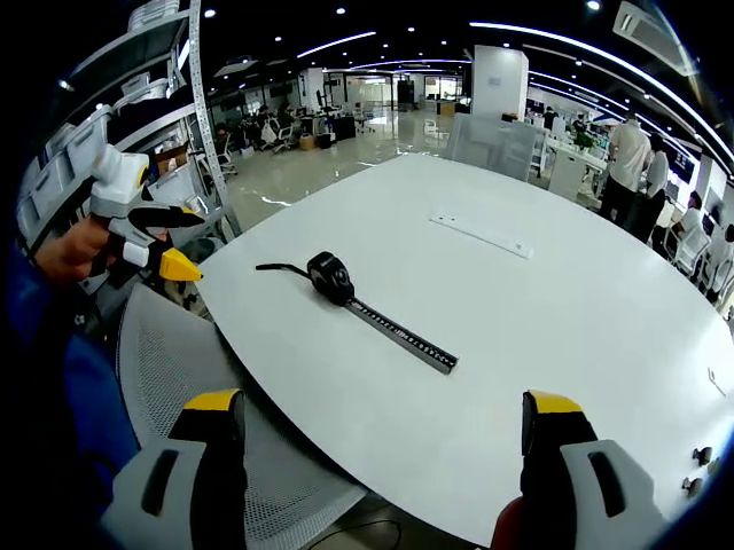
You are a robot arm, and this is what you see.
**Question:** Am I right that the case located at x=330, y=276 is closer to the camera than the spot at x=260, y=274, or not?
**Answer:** Yes

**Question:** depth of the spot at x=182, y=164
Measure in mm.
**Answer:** About 878 mm

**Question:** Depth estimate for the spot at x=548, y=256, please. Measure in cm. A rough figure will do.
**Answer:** About 52 cm

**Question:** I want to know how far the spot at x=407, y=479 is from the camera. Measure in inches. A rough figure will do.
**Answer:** About 9 in

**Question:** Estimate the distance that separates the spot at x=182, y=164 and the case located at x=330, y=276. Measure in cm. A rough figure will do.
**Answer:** About 122 cm

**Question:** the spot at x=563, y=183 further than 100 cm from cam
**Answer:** Yes

